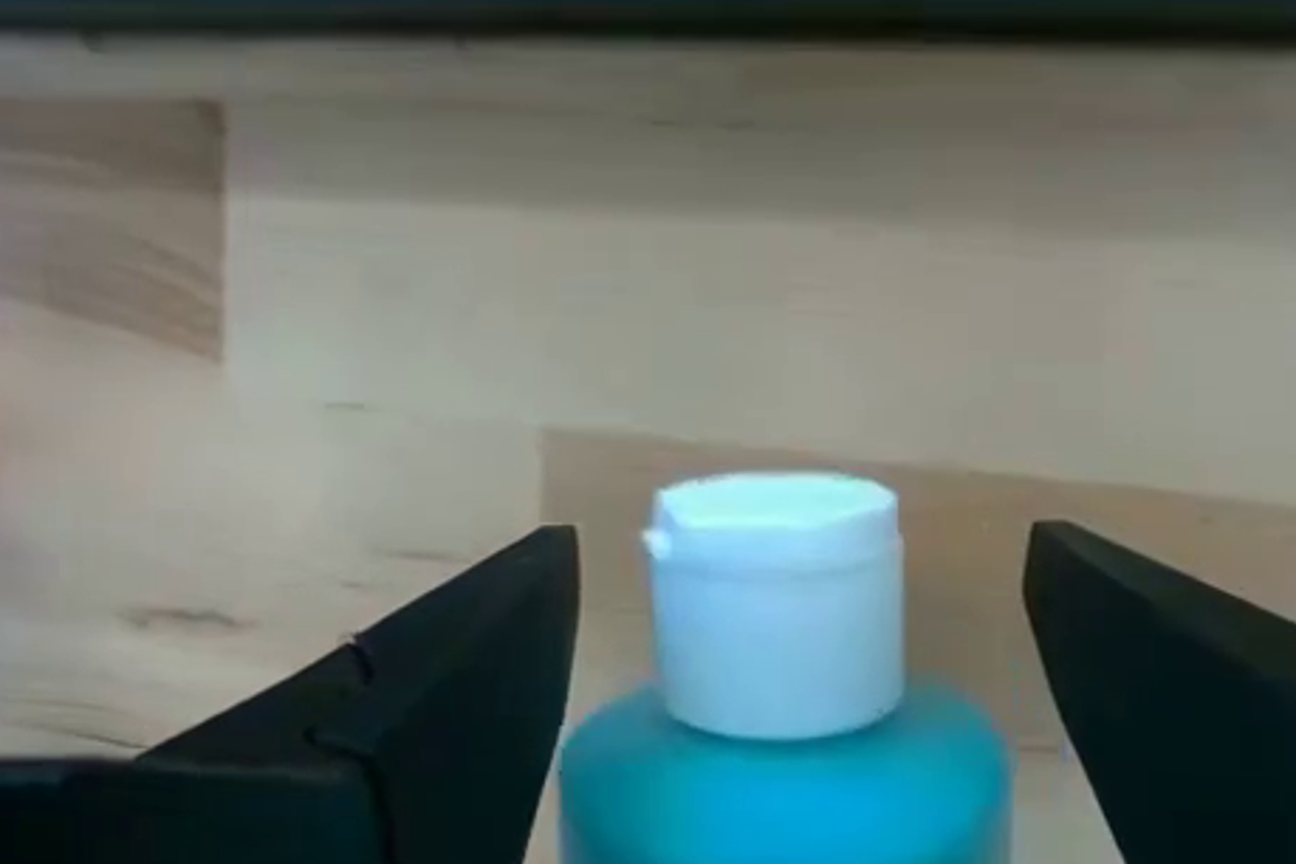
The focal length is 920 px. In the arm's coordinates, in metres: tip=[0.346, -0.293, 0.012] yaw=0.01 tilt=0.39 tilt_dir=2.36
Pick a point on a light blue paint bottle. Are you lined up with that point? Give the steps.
Light blue paint bottle: pixel (780, 732)
Spot straight below the gripper: (825, 569)
Gap right in the picture ≈ -0.001 m
Gap up in the picture ≈ -0.013 m
Picture right, in the arm's axes = (cos(yaw), sin(yaw)) = (cos(0.01), sin(0.01)) = (1.000, 0.010)
Picture up, in the arm's axes = (-sin(yaw), cos(yaw)) = (-0.010, 1.000)
Move = gap right · picture right + gap up · picture up = -0.001 · (1.000, 0.010) + (-0.013) · (-0.010, 1.000) = (-0.001, -0.013) m
Goal = tip + move = (0.346, -0.293) + (-0.001, -0.013) = (0.345, -0.306) m
Length of the move = √((-0.001)² + (-0.013)²) = 0.013 m
Lined up (within 0.02 m)? 0.013 < 0.02, so yes
